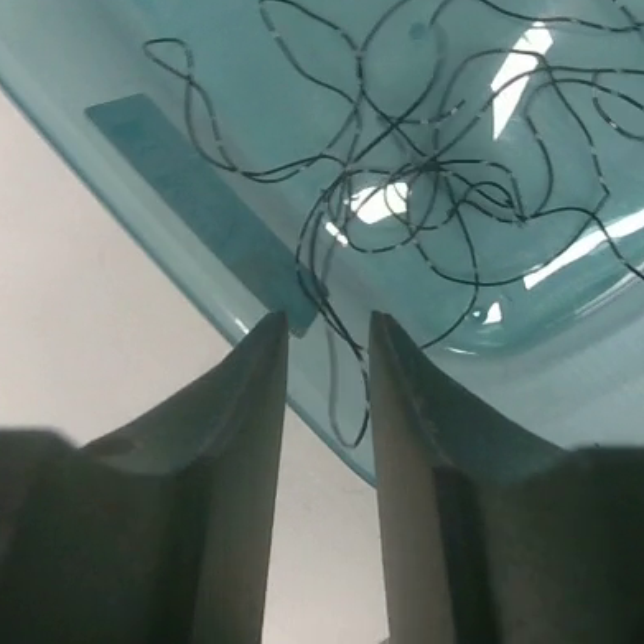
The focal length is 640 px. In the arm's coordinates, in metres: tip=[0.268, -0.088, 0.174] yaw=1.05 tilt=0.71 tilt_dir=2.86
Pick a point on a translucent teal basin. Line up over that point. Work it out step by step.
Translucent teal basin: pixel (641, 280)
Spot straight below the gripper: (398, 223)
Error right in the picture ≈ 0.111 m
Error up in the picture ≈ -0.025 m
Picture right, in the arm's axes = (cos(yaw), sin(yaw)) = (cos(1.05), sin(1.05)) = (0.498, 0.867)
Picture up, in the arm's axes = (-sin(yaw), cos(yaw)) = (-0.867, 0.498)
Move = error right × picture right + error up × picture up = 0.111 × (0.498, 0.867) + (-0.025) × (-0.867, 0.498) = (0.077, 0.084) m
Target = tip + move = (0.268, -0.088) + (0.077, 0.084) = (0.345, -0.004) m
Length of the move = √(0.077² + 0.084²) = 0.114 m
Lined up before moving (within 0.02 m)? 0.114 ≥ 0.02, so no
